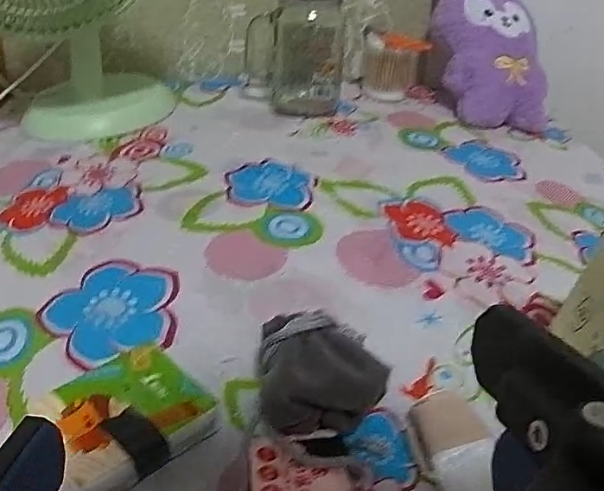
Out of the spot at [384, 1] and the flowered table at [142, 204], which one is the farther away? Probably the spot at [384, 1].
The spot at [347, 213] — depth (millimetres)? Somewhere near 397 mm.
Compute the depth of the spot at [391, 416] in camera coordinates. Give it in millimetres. The depth is 244 mm.
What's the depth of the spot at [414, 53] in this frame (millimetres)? Estimated at 587 mm.
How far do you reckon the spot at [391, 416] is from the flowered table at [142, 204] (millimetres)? Best guess: 249 mm.
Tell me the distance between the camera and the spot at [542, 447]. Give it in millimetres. The camera is 74 mm from the spot at [542, 447].
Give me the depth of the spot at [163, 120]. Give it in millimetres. The spot at [163, 120] sits about 533 mm away.
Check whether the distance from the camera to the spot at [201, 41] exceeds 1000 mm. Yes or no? No.
